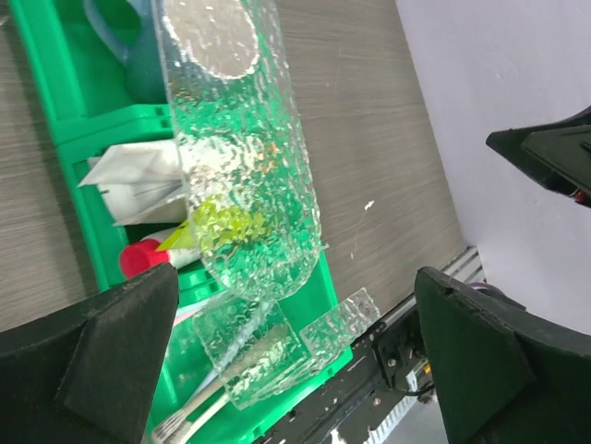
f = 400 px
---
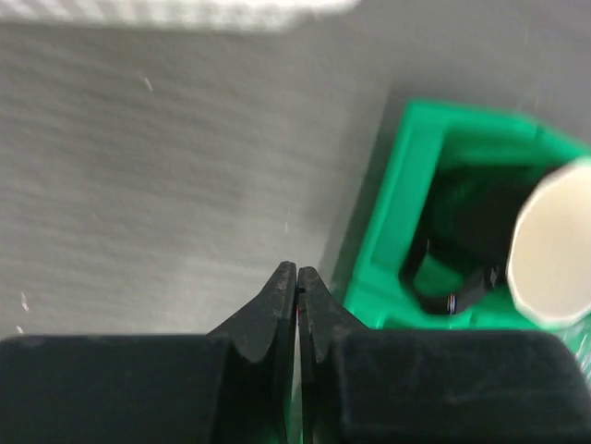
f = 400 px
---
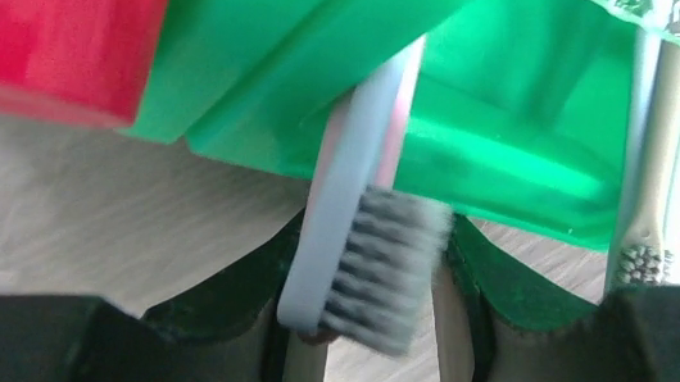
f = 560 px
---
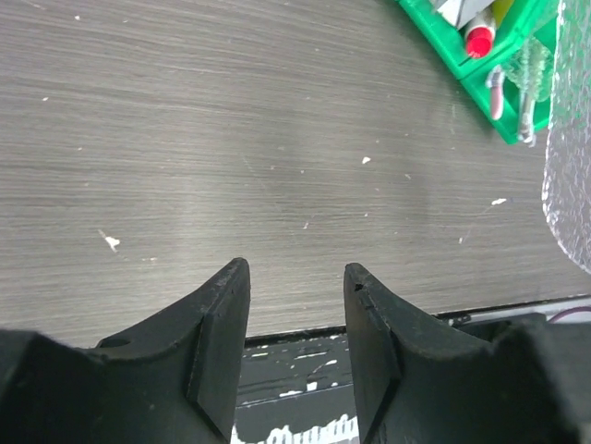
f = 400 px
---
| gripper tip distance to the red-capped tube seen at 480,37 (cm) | 41 |
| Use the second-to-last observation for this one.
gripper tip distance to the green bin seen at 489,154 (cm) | 5 |
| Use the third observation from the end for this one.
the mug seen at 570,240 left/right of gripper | right |
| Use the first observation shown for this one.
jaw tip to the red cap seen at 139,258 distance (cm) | 16 |
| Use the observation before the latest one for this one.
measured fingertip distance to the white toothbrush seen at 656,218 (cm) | 7 |
